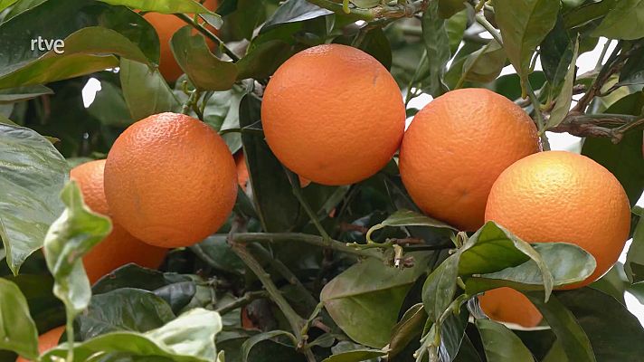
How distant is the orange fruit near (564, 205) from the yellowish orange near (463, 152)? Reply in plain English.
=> The yellowish orange near (463, 152) and the orange fruit near (564, 205) are 68 mm apart.
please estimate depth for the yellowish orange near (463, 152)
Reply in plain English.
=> The depth of the yellowish orange near (463, 152) is 682 mm.
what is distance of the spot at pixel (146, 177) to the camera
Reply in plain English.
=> The spot at pixel (146, 177) has a depth from the camera of 710 mm.
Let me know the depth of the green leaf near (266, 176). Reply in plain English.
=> Seen from the camera, the green leaf near (266, 176) lies at a depth of 807 mm.
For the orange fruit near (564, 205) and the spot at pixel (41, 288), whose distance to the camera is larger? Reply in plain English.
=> In terms of distance to the camera, between the orange fruit near (564, 205) and the spot at pixel (41, 288) the larger belongs to the spot at pixel (41, 288).
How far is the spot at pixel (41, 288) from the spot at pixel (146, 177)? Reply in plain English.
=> The distance separating the spot at pixel (41, 288) and the spot at pixel (146, 177) is roughly 160 mm.
